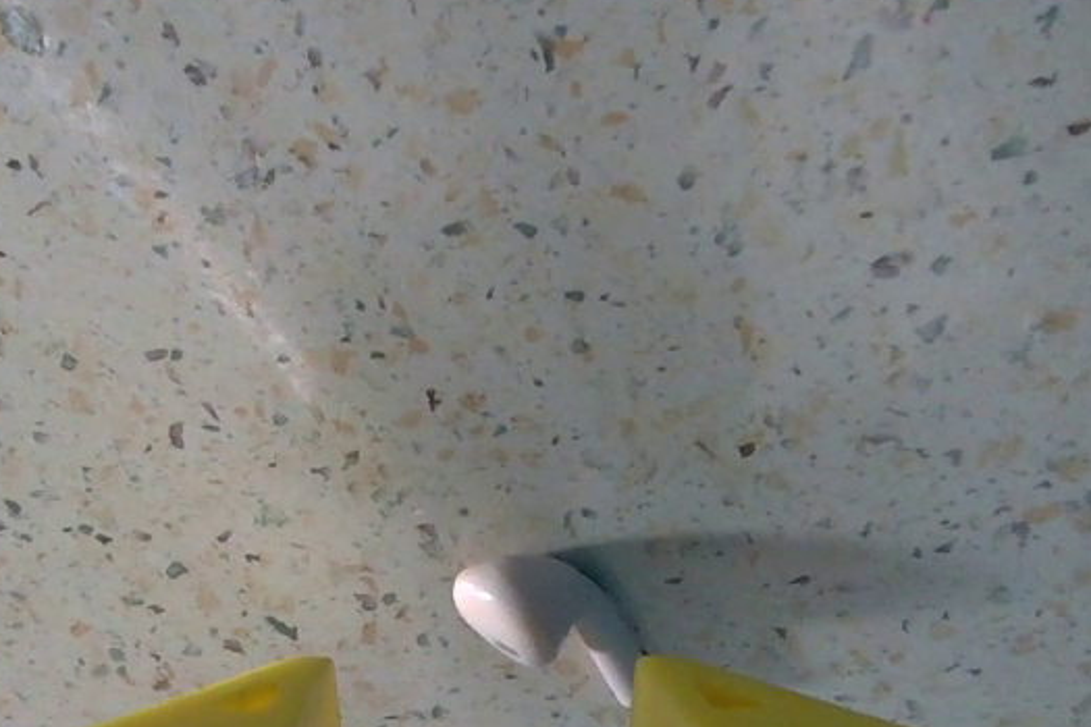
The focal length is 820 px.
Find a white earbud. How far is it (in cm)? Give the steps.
Pixel: (530, 613)
Endpoints: (532, 665), (573, 567)
Apparent size = √((573 - 532)² + (665 - 567)²) = 106 px
True size ≈ 1.4 cm
Distance = focal length · true size / apparent size = 820 · 1.4 / 106 = 10.8 cm
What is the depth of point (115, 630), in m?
0.126
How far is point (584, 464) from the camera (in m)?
0.107
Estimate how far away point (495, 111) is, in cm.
9.1
